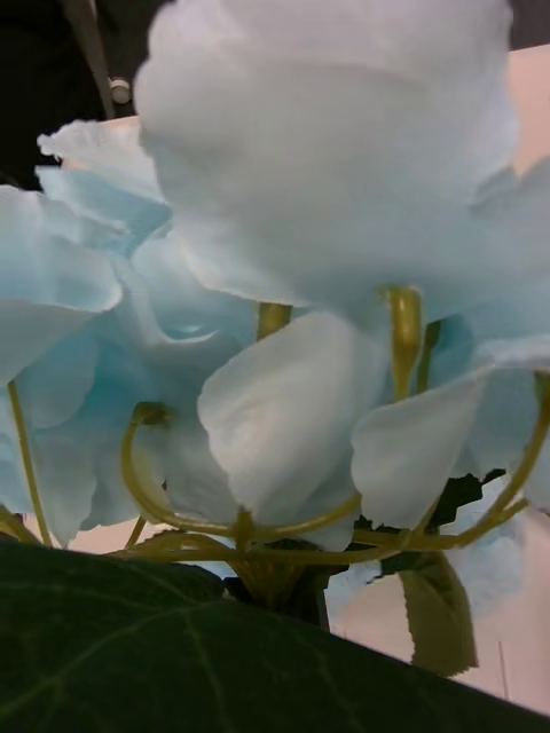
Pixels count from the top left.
| proximity winner the surface at <93, 108> vs the surface at <496, 678> | the surface at <496, 678> |
| the surface at <494, 669> depth (from camera) | 30.9 cm |
| the surface at <18, 40> vs the surface at <387, 592> farther | the surface at <18, 40> |
| the surface at <53, 22> camera range | 77.4 cm |
